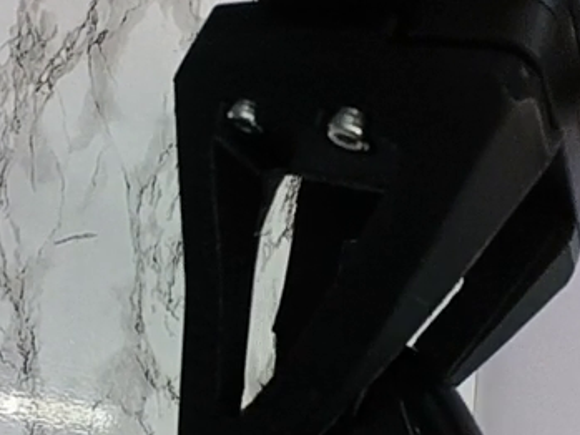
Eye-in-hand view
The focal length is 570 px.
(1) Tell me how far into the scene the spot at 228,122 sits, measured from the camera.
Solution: Around 9.8 centimeters.
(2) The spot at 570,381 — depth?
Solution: The camera is 66.3 centimeters from the spot at 570,381.
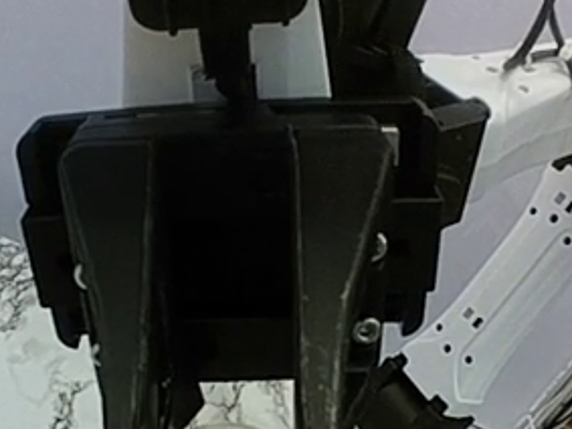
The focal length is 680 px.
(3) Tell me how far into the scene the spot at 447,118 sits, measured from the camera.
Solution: Around 27.5 centimeters.
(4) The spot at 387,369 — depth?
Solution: The camera is 49.8 centimeters from the spot at 387,369.
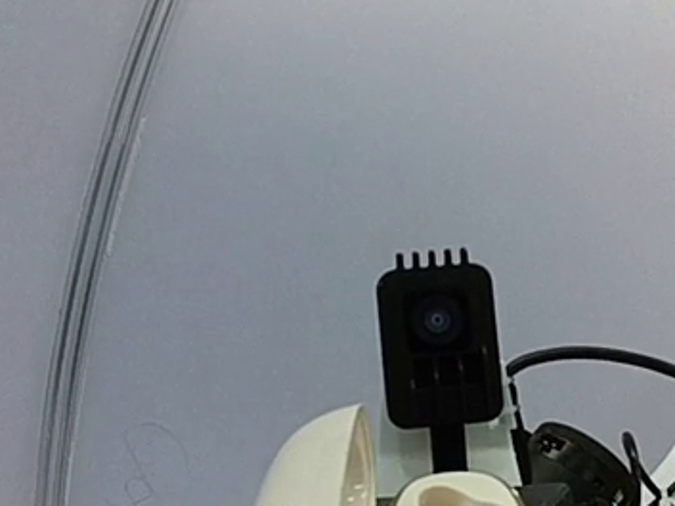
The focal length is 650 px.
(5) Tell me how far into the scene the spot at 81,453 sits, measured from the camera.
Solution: Around 80.5 centimeters.
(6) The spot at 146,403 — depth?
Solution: The camera is 78.3 centimeters from the spot at 146,403.
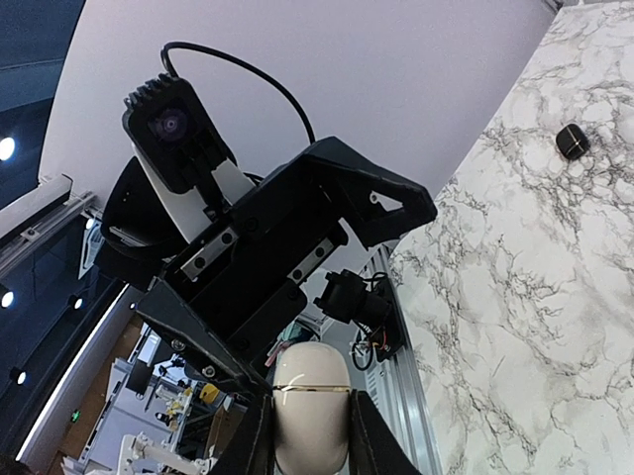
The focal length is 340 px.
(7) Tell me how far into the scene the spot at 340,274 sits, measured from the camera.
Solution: Around 58.5 centimeters.
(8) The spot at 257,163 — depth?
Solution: The camera is 72.8 centimeters from the spot at 257,163.
